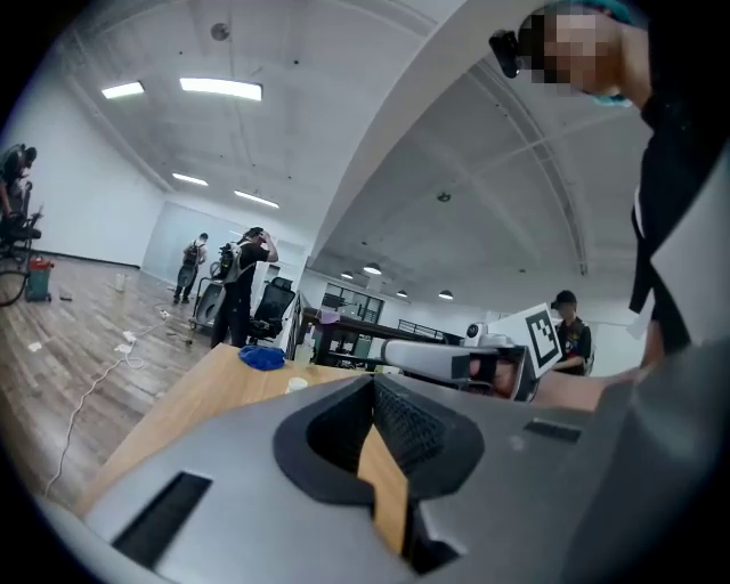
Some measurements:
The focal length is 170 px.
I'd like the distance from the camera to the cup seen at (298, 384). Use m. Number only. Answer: 0.43
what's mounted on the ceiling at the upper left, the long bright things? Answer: they're rectangular ceiling lights.
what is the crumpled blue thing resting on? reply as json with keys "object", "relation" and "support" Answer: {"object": "crumpled blue thing", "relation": "on", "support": "wooden table"}
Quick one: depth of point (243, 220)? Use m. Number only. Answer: 4.35
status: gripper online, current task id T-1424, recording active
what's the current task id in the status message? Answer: T-1424
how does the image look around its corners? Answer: dark, rounded off by the fisheye lens
